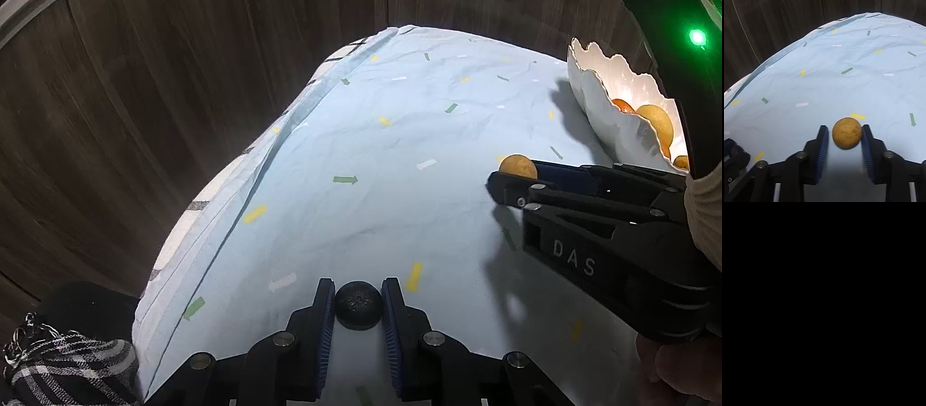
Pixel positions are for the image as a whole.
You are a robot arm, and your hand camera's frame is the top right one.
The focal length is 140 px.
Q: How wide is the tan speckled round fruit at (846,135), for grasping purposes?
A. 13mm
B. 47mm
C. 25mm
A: C
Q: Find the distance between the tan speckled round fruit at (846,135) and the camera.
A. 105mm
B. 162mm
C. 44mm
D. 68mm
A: A
